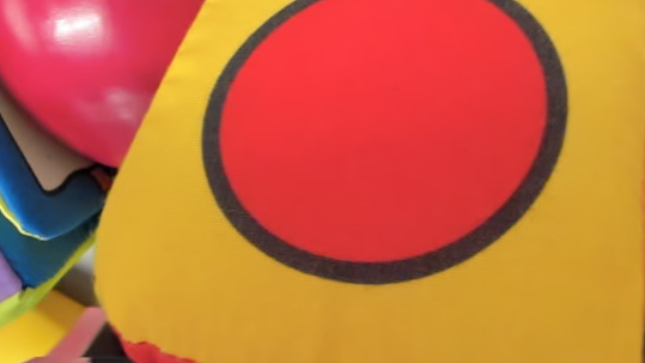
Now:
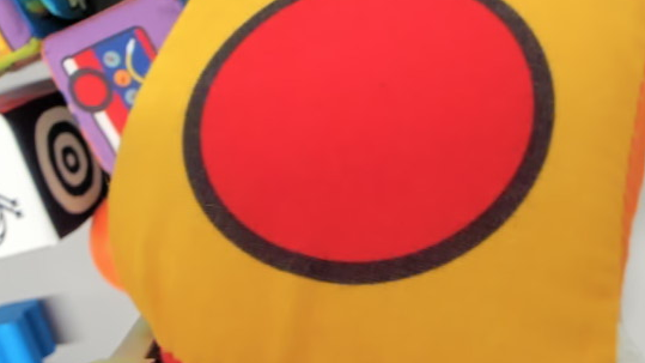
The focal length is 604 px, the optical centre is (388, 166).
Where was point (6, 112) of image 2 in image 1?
out of view
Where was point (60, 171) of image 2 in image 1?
out of view
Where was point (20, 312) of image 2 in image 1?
out of view
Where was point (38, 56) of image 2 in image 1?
out of view
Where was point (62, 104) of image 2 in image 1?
out of view
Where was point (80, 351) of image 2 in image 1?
out of view
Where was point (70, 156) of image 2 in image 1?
out of view
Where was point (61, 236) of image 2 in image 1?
out of view
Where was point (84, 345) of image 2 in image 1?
out of view
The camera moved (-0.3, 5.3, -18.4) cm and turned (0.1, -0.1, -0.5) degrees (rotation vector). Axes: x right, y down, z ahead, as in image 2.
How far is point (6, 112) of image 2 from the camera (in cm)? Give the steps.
In image 1: out of view, so can't triangulate
Depth by eye ≈ 32.1 cm
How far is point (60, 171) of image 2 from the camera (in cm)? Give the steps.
In image 1: out of view, so can't triangulate
Depth by eye ≈ 35.0 cm
